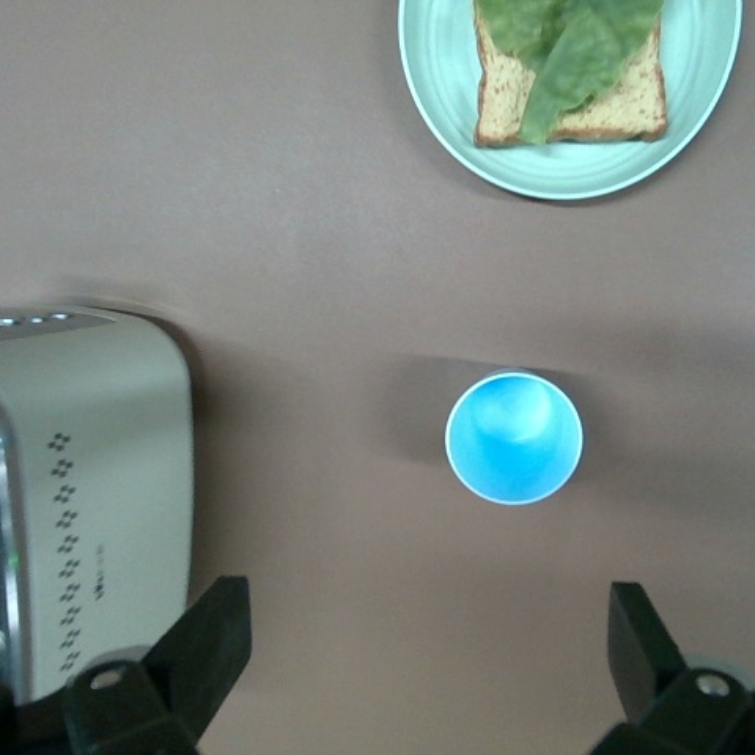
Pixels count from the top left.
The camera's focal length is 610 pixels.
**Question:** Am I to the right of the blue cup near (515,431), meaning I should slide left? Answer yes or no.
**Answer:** no

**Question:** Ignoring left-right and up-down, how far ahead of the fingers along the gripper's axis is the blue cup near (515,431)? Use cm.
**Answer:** roughly 25.9 cm

